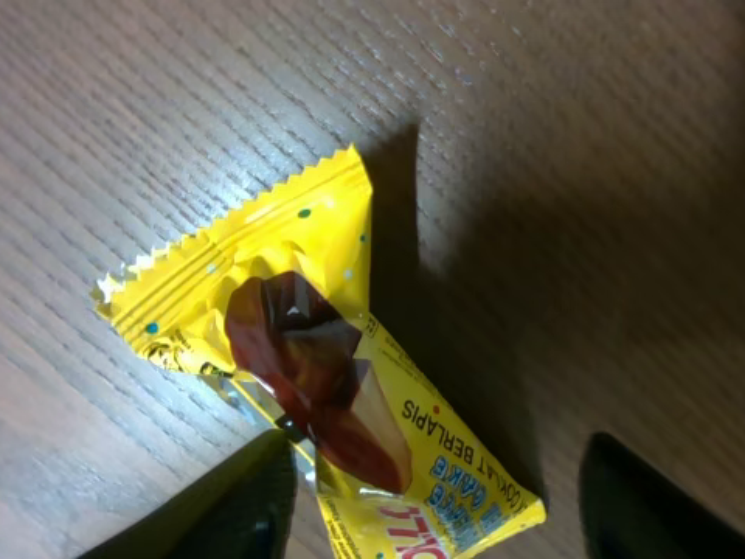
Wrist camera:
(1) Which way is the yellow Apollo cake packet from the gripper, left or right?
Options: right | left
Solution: left
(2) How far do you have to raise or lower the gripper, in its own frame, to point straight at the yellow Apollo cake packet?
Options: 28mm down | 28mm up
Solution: 28mm up
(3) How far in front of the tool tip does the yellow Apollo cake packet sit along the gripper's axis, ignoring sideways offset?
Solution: 9mm
